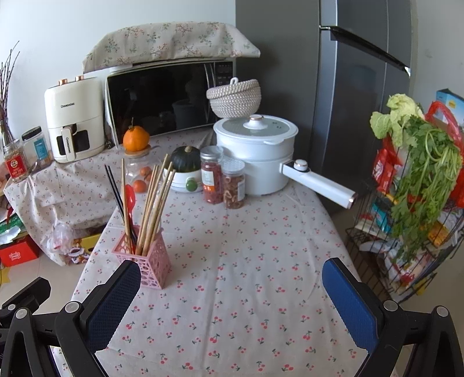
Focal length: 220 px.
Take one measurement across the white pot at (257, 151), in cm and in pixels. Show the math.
Real size ≈ 20.3 cm
Opposite edges: (280, 189), (289, 121)
Size in the image = √((289 − 280)² + (189 − 121)²) = 69 px
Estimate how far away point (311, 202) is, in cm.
59.0
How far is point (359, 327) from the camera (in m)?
0.065
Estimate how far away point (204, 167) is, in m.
0.533
